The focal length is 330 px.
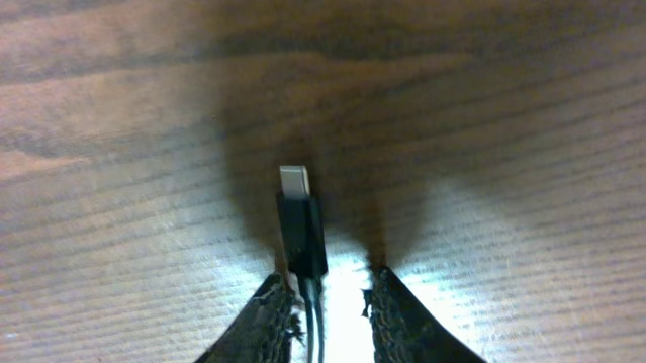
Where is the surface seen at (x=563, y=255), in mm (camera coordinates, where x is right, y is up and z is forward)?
(65, -20, 88)

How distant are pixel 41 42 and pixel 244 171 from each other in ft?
0.189

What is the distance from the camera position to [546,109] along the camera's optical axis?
76 mm

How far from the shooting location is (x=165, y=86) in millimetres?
81

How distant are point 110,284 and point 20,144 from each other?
48mm

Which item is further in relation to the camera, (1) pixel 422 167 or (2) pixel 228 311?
(2) pixel 228 311

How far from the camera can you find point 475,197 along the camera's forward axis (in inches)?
3.33

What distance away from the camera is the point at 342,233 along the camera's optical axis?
0.091 metres

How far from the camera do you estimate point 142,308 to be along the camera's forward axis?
0.348 feet

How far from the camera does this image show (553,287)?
0.092 meters

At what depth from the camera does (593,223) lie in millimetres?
85

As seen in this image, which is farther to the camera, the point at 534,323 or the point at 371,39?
the point at 534,323

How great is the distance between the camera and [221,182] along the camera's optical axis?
88 mm

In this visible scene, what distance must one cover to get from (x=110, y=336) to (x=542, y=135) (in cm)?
14.5

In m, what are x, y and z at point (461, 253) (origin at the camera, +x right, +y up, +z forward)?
(0.038, -0.020, 0.091)

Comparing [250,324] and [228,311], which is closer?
[250,324]

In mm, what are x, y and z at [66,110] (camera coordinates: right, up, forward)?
(-67, 19, 85)

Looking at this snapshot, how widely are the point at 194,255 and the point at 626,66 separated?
0.386 feet

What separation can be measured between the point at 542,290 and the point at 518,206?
0.094ft

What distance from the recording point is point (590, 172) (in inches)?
3.16
